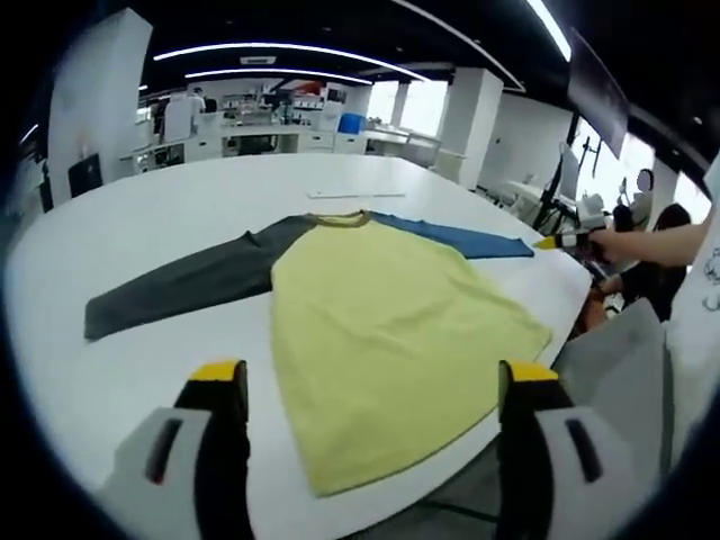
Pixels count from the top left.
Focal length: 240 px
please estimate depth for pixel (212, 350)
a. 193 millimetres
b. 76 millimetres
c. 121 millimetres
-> a
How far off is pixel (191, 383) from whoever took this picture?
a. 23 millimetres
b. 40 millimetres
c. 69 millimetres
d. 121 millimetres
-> c
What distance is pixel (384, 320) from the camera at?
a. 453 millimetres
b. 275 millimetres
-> b
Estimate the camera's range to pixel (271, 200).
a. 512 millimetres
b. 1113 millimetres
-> a
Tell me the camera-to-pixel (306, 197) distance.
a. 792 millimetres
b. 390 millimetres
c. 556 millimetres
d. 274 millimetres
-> c
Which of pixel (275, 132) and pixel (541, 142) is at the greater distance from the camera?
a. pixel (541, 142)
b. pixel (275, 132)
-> a
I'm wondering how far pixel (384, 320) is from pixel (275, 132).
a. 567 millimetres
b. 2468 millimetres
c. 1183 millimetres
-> b
